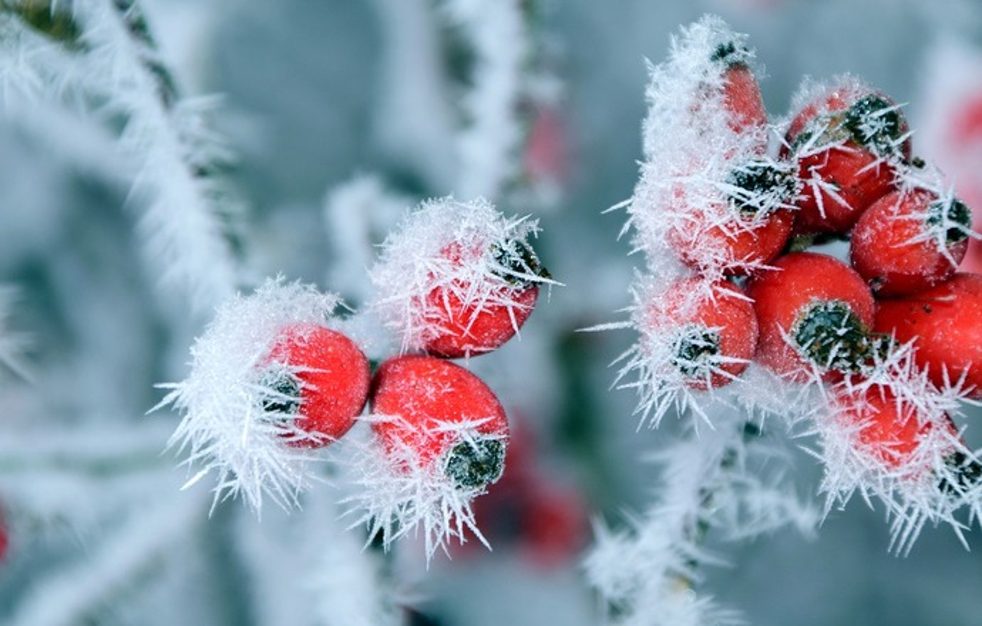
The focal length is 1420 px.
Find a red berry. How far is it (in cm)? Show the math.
Pixel: (846, 155)
Endpoints: (817, 232), (868, 88)
Size in the image = √((868 - 817)² + (232 - 88)²) = 153 px
Actual size ≈ 1.4 cm
Distance from the camera = focal length · actual size / size in the image = 1420 · 1.4 / 153 = 13.0 cm
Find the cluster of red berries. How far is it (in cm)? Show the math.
Pixel: (814, 288)
Endpoints: (708, 61), (955, 437)
Size in the image = √((955 - 708)² + (437 - 61)²) = 450 px
Actual size ≈ 4.1 cm
Distance from the camera = focal length · actual size / size in the image = 1420 · 4.1 / 450 = 12.9 cm
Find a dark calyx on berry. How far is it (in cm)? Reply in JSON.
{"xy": [831, 336], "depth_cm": 12.3}
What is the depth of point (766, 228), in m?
0.128
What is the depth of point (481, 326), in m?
0.130
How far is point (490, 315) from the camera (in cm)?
12.9
